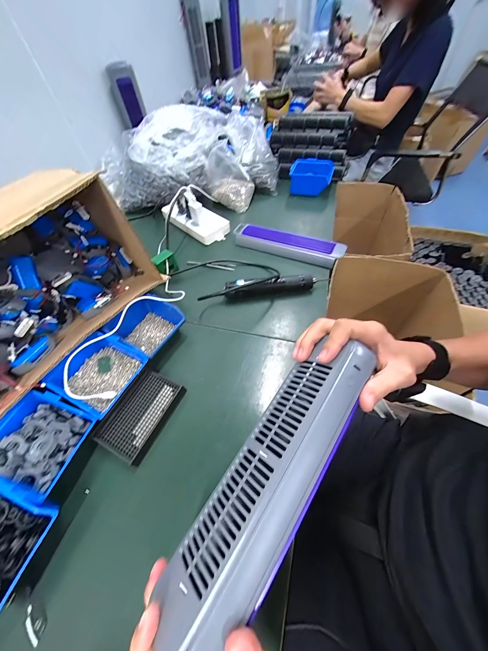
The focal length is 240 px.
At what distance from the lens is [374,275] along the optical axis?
98.5 cm

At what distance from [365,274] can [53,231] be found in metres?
1.030

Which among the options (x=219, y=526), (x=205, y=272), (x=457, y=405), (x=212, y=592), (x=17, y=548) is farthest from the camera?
(x=205, y=272)

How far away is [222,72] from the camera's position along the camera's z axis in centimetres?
139.6

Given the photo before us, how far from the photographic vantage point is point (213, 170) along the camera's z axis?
30.89 inches

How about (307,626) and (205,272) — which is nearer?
(307,626)

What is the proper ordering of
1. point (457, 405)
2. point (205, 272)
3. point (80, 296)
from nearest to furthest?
1. point (457, 405)
2. point (80, 296)
3. point (205, 272)

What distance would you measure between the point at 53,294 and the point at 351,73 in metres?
2.000

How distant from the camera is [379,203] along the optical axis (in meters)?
1.338

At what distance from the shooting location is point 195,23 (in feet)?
3.628

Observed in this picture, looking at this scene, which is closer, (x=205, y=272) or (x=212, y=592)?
(x=212, y=592)

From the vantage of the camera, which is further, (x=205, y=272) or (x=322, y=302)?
(x=205, y=272)

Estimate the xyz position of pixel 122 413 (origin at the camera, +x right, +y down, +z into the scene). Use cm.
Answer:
(-20.9, 15.1, 40.9)

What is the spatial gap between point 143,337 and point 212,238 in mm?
355

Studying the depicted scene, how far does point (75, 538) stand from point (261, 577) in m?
0.300

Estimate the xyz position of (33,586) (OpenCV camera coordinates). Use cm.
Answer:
(-26.6, 33.0, 30.1)

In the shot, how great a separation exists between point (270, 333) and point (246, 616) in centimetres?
37.5

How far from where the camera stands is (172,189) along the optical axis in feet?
2.443

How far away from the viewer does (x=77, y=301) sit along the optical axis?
0.527m

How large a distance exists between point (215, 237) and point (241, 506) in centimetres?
63.8

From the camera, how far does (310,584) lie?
0.361 meters

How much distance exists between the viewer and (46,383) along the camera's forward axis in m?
0.391

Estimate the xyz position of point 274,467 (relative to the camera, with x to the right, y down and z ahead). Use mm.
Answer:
(27, 129, 216)
